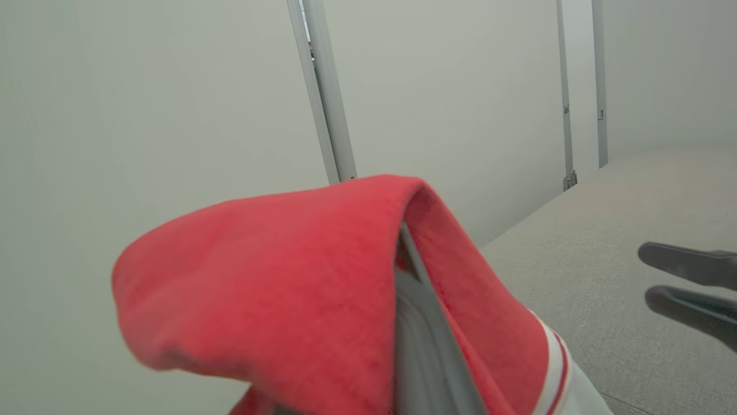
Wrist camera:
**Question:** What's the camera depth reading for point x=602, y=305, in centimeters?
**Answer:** 43 cm

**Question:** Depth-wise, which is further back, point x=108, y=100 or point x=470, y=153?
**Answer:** point x=470, y=153

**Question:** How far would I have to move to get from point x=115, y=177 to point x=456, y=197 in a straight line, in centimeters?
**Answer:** 79 cm

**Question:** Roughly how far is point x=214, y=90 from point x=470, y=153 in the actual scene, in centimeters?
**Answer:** 71 cm

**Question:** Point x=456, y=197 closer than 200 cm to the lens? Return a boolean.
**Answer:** true

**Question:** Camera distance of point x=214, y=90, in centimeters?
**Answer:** 60 cm

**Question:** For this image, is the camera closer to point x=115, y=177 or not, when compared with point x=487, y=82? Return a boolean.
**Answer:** true

